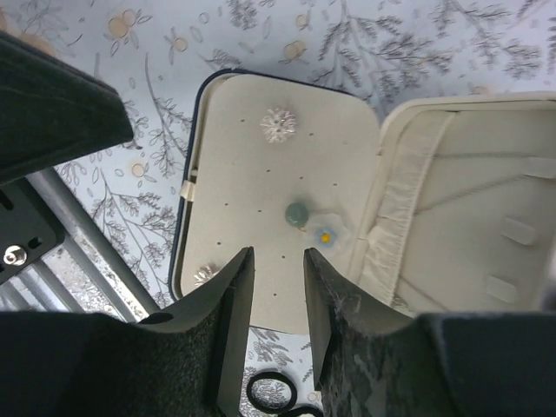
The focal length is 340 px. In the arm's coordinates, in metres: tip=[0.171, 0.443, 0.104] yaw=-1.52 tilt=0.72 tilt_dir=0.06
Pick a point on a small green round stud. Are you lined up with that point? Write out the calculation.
Small green round stud: at (296, 212)
Going straight down, the gripper lands at: (281, 227)
Offset right in the image ≈ 0.010 m
Offset up in the image ≈ 0.011 m
Image right, in the arm's axes = (cos(yaw), sin(yaw)) = (cos(-1.52), sin(-1.52)) = (0.051, -0.999)
Image up, in the arm's axes = (-sin(yaw), cos(yaw)) = (0.999, 0.051)
Move = offset right * image right + offset up * image up = 0.010 * (0.051, -0.999) + 0.011 * (0.999, 0.051) = (0.011, -0.009) m
Goal = tip + move = (0.171, 0.443) + (0.011, -0.009) = (0.182, 0.434) m
Distance to move = sqrt(0.011^2 + (-0.009)^2) = 0.014 m
Lined up (within 0.02 m)? 0.014 < 0.02, so yes
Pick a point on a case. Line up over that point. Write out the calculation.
Case: at (440, 195)
Going straight down, the gripper lands at: (281, 227)
Offset right in the image ≈ 0.083 m
Offset up in the image ≈ 0.023 m
Image right, in the arm's axes = (cos(yaw), sin(yaw)) = (cos(-1.52), sin(-1.52)) = (0.051, -0.999)
Image up, in the arm's axes = (-sin(yaw), cos(yaw)) = (0.999, 0.051)
Move = offset right * image right + offset up * image up = 0.083 * (0.051, -0.999) + 0.023 * (0.999, 0.051) = (0.027, -0.082) m
Goal = tip + move = (0.171, 0.443) + (0.027, -0.082) = (0.198, 0.361) m
Distance to move = sqrt(0.027^2 + (-0.082)^2) = 0.086 m
Lined up before the move (within 0.02 m)? 0.086 >= 0.02, so no
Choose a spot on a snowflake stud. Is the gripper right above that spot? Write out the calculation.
Snowflake stud: at (279, 125)
Going straight down, the gripper lands at: (281, 227)
Offset right in the image ≈ -0.001 m
Offset up in the image ≈ 0.061 m
Image right, in the arm's axes = (cos(yaw), sin(yaw)) = (cos(-1.52), sin(-1.52)) = (0.051, -0.999)
Image up, in the arm's axes = (-sin(yaw), cos(yaw)) = (0.999, 0.051)
Move = offset right * image right + offset up * image up = -0.001 * (0.051, -0.999) + 0.061 * (0.999, 0.051) = (0.061, 0.004) m
Goal = tip + move = (0.171, 0.443) + (0.061, 0.004) = (0.232, 0.447) m
Distance to move = sqrt(0.061^2 + 0.004^2) = 0.061 m
Lined up (within 0.02 m)? 0.061 >= 0.02, so no
